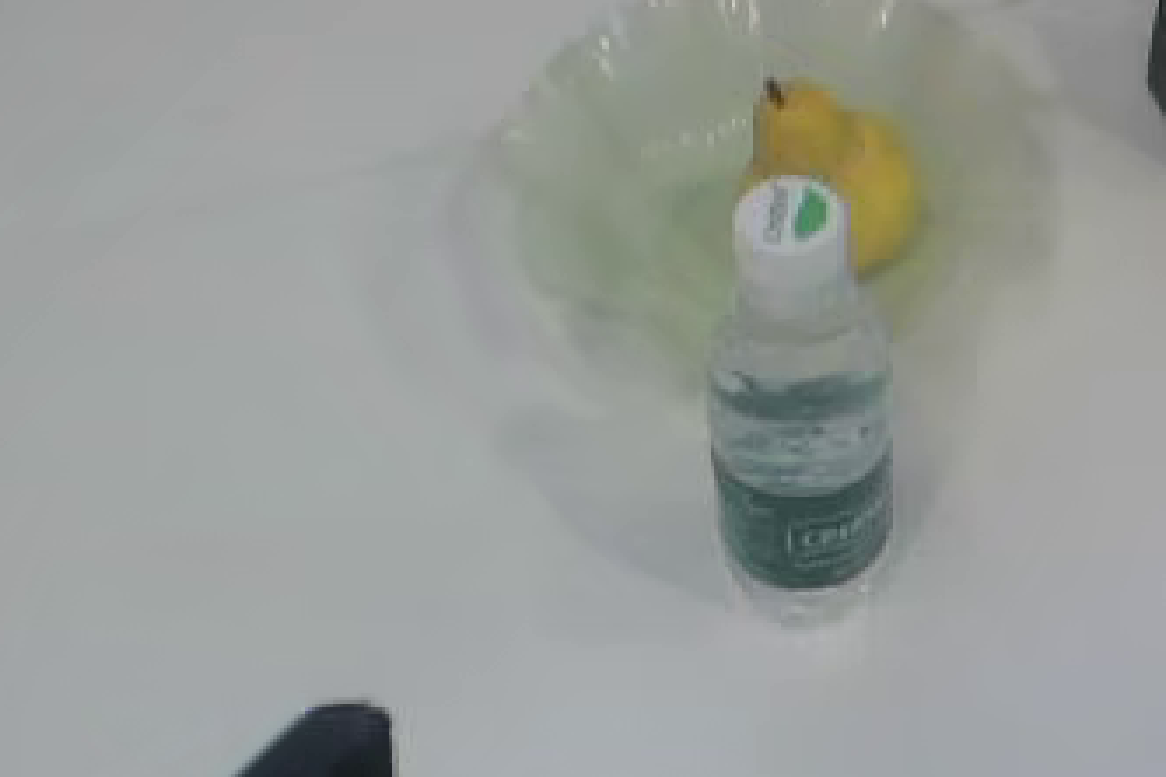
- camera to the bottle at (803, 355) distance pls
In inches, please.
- 19.8 in
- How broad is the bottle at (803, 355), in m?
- 0.055 m
